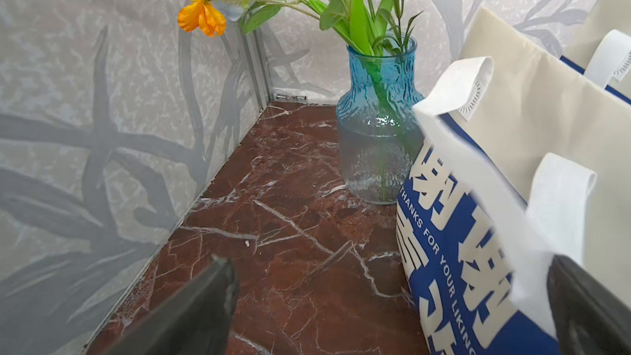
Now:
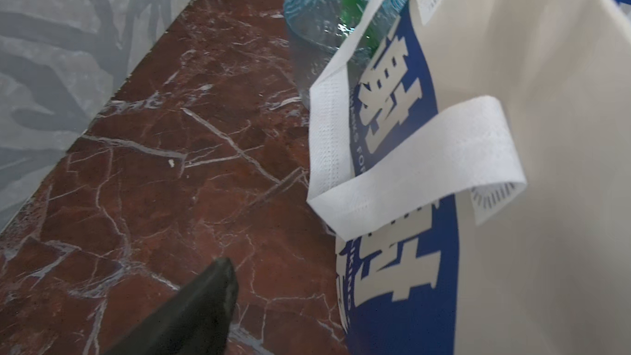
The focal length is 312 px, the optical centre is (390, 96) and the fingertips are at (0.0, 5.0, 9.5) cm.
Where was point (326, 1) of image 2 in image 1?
[368, 104]
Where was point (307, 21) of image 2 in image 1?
[355, 119]
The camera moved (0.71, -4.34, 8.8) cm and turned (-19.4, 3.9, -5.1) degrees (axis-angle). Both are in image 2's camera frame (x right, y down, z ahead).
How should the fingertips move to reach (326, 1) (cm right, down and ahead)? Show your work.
Same point in image 1: (368, 104)
Lens distortion: small
Corrected for the turn = (368, 104) rotated by (19.4, -3.9, 5.1) degrees = (349, -8)
Shift in x = 349 − 326 = 23 px
Pixels from centre = 349 − 390 = -41 px
Depth = (focal length × move right − pixels from centre × move ahead) / shift = (312 × 0.71 − (-41) × 8.8) / 23 = (221.52 − (-360.8)) / 23 = 582.32 / 23 = 25.3 cm
Right of the camera ≈ -5.2 cm
Down from the camera ≈ -7.2 cm
Offset = (right, down, depth) − fingertips = (-5.2, -7.2, 25.3) − (0.0, 5.0, 9.5) = (-5.2, -12.2, 15.8) cm
Between the fingers? no
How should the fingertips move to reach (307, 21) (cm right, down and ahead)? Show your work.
Same point in image 1: (355, 119)
Lens distortion: small
Corrected for the turn = (355, 119) rotated by (19.4, -3.9, 5.1) degrees = (334, 7)
Shift in x = 334 − 307 = 27 px
Pixels from centre = 334 − 390 = -56 px
Depth = (focal length × move right − pixels from centre × move ahead) / shift = (312 × 0.71 − (-56) × 8.8) / 27 = (221.52 − (-492.8)) / 27 = 714.32 / 27 = 26.5 cm
Right of the camera ≈ -7.1 cm
Down from the camera ≈ -5.9 cm
Offset = (right, down, depth) − fingertips = (-7.1, -5.9, 26.5) − (0.0, 5.0, 9.5) = (-7.1, -10.9, 17.0) cm
Between the fingers? no
